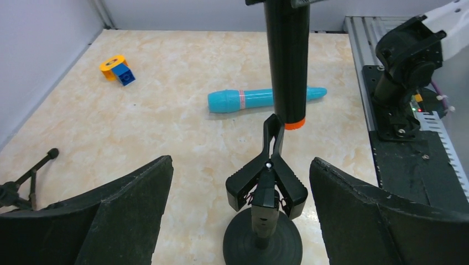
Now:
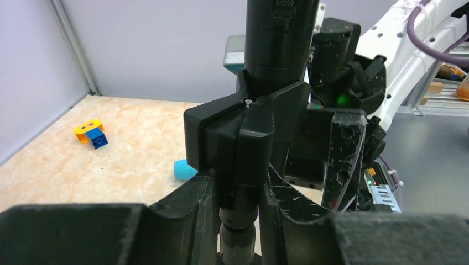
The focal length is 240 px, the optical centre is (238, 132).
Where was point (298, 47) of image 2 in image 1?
moved
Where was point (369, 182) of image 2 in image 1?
[414, 109]
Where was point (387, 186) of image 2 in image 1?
[435, 113]
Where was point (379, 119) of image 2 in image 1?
[445, 35]
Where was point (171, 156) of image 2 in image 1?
[201, 89]
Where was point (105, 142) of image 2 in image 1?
[132, 78]
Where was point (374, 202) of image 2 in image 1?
[420, 129]
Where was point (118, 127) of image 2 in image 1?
[142, 62]
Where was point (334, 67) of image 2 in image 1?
out of view
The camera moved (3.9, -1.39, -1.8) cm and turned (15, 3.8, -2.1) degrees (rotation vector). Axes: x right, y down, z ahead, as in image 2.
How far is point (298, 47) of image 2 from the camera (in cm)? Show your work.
Same point in image 1: it moved, so can't triangulate
Depth ≈ 12.2 cm
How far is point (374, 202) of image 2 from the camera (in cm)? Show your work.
Same point in image 1: (420, 129)
Lens distortion: small
Corrected for the turn = (420, 129) rotated by (-15, -3.8, 2.1) degrees = (401, 198)
Shift in x = 401 − 374 = 27 px
Pixels from centre = 401 − 238 = 163 px
Depth = (focal length × move right − pixels from centre × move ahead) / shift = (240 × 3.9 − 163 × (-1.8)) / 27 = (936 − (-293.4)) / 27 = 1229.4 / 27 = 45.5 cm
